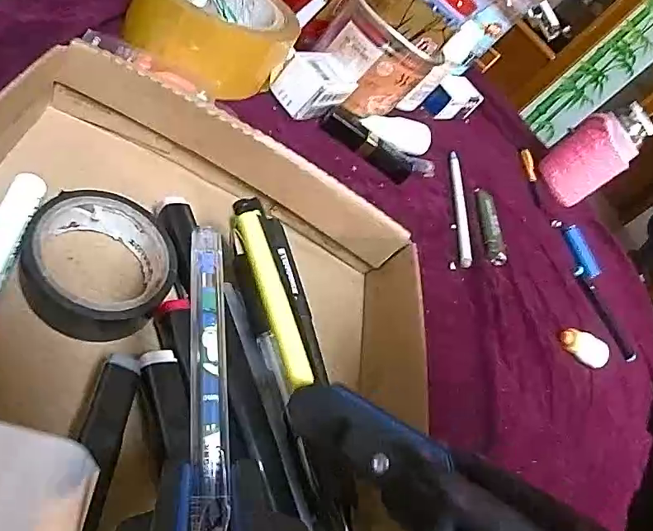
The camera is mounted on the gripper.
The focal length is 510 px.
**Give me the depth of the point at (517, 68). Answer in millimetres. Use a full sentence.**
The point at (517, 68) sits 1221 mm from the camera.

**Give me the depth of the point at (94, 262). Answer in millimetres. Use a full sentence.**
The point at (94, 262) sits 188 mm from the camera.

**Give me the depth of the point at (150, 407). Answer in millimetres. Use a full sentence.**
The point at (150, 407) sits 159 mm from the camera.

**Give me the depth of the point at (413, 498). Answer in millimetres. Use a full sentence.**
The point at (413, 498) sits 115 mm from the camera.

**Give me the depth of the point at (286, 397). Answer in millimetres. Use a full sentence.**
The point at (286, 397) sits 191 mm from the camera.

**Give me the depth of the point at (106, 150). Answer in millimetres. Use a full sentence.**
The point at (106, 150) sits 224 mm from the camera.

